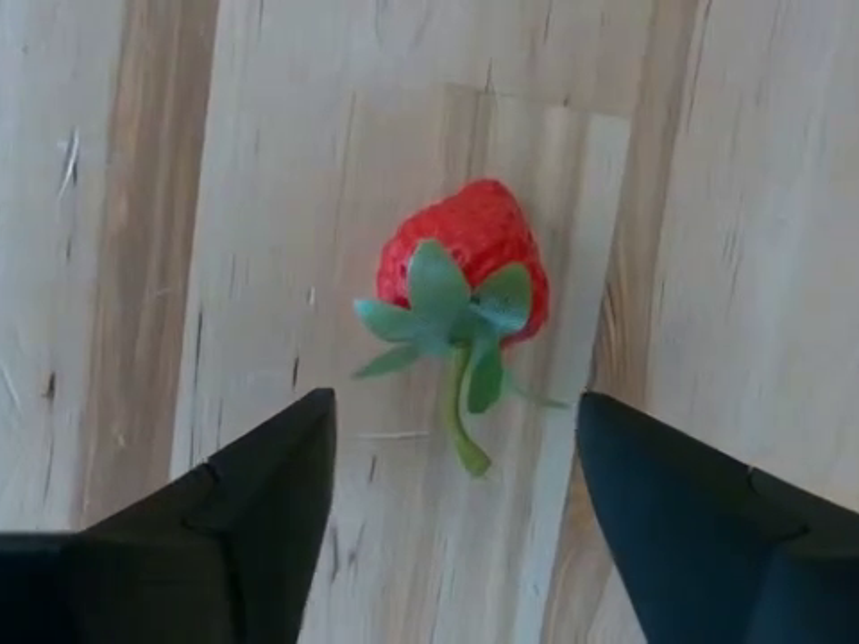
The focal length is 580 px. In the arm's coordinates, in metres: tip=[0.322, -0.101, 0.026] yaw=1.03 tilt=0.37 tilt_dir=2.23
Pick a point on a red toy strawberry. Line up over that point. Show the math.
Red toy strawberry: at (459, 305)
Going straight down, the gripper lands at: (441, 415)
Gap right in the image ≈ -0.003 m
Gap up in the image ≈ 0.023 m
Image right, in the arm's axes = (cos(yaw), sin(yaw)) = (cos(1.03), sin(1.03)) = (0.515, 0.857)
Image up, in the arm's axes = (-sin(yaw), cos(yaw)) = (-0.857, 0.515)
Move = gap right × image right + gap up × image up = -0.003 × (0.515, 0.857) + 0.023 × (-0.857, 0.515) = (-0.021, 0.009) m
New position = tip + move = (0.322, -0.101) + (-0.021, 0.009) = (0.301, -0.092) m
Length of the move = √((-0.021)² + 0.009²) = 0.023 m
Lined up already (within 0.02 m)? 0.023 ≥ 0.02, so no
